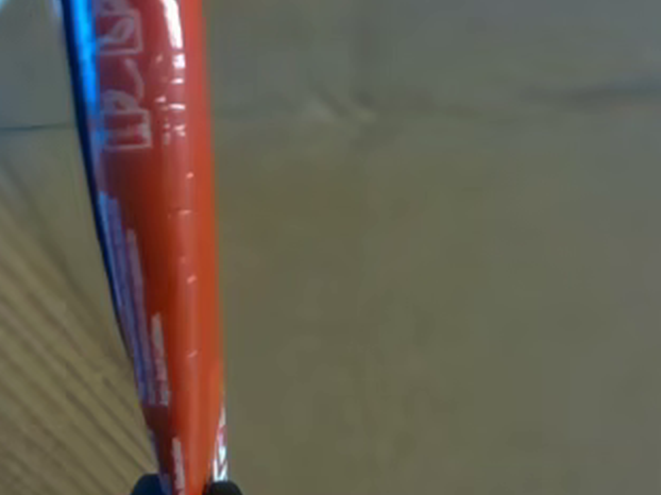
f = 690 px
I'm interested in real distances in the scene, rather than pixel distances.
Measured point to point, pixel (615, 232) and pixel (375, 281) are 2.9 inches apart.
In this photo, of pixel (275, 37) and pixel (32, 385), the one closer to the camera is pixel (275, 37).
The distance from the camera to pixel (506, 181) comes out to 7.9 inches.
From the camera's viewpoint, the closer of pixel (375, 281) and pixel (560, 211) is pixel (560, 211).
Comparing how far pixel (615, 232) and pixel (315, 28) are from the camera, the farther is pixel (615, 232).
